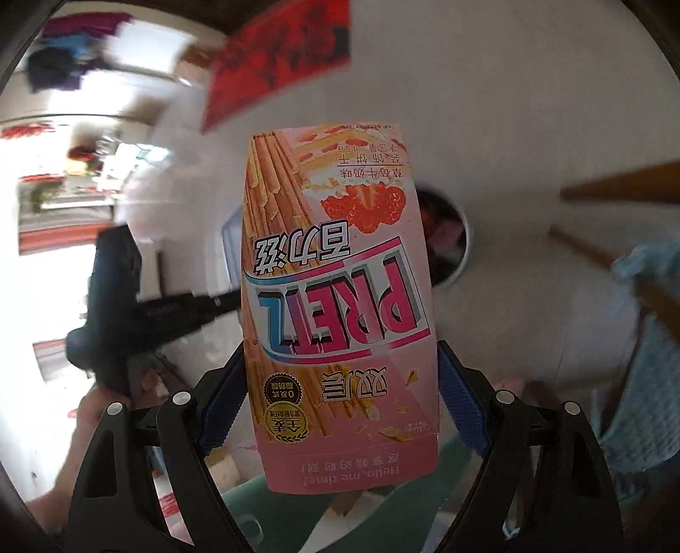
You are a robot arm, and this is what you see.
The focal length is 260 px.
point 182,255 vs point 415,351, which is further away -> Point 182,255.
Point 324,110 closer than point 336,272? Write 1 for yes and 0 for no. -> 0
Tell me if point 224,109 is farther away than point 351,456. Write 1 for yes and 0 for no. -> 1
Range to point 403,395? Roughly is fine. -> 4 inches.
